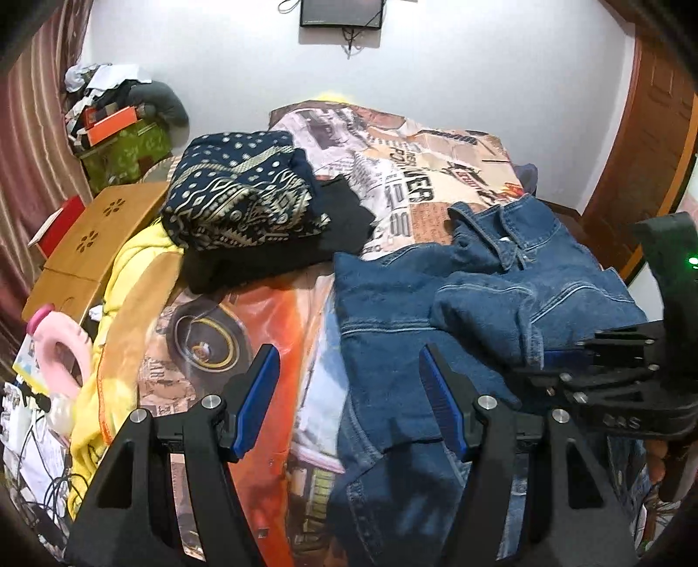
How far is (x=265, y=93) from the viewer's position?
114.3 centimetres

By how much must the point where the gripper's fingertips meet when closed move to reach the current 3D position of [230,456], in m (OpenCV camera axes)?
(-0.034, 0.015, -0.071)

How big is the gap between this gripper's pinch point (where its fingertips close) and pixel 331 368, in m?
0.12

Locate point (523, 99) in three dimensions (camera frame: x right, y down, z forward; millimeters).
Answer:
(1073, -1134, 1106)

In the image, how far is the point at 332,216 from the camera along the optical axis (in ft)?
1.32

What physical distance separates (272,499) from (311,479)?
54 millimetres

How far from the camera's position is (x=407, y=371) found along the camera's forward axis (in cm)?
21.0

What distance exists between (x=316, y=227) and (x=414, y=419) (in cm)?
23.9

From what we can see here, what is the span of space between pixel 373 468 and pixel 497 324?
0.480ft

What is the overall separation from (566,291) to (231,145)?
0.48 metres

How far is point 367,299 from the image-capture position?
0.851ft

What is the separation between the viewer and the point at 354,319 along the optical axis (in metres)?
0.24

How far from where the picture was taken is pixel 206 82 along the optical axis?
102.3cm

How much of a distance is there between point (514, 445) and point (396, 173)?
1.513ft

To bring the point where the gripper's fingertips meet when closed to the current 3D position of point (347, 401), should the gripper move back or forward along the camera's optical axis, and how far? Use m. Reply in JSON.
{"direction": "forward", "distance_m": 0.069}

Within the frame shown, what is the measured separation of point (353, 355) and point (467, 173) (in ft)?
2.03

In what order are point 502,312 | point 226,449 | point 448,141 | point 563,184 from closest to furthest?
point 226,449 < point 502,312 < point 448,141 < point 563,184

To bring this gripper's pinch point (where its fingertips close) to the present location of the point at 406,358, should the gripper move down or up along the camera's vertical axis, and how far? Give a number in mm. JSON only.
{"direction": "down", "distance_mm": 30}

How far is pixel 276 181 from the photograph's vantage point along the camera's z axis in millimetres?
337

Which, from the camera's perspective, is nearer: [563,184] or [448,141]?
[448,141]

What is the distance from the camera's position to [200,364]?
28.2 centimetres

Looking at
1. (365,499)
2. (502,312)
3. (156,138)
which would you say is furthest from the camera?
(156,138)

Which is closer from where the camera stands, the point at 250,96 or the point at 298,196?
the point at 298,196

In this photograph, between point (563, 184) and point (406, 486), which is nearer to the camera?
point (406, 486)

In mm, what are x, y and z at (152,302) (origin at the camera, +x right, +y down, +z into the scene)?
(-258, 27, 281)

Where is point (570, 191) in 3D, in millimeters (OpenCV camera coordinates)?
(1830, -752, 1570)

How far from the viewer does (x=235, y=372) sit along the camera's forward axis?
0.919ft
